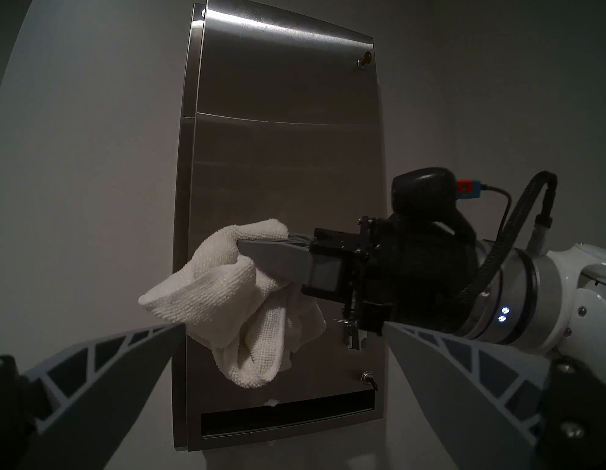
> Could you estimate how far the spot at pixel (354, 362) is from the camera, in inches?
Its depth is about 17.0 in.
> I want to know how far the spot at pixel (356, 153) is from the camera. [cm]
Estimated at 47.7 cm.
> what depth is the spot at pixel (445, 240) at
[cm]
Its depth is about 20.0 cm.
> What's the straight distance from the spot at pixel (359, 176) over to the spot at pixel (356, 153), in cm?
Estimated: 3.8 cm.
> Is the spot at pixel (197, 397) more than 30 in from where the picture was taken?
no
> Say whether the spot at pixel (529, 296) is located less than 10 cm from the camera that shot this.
no
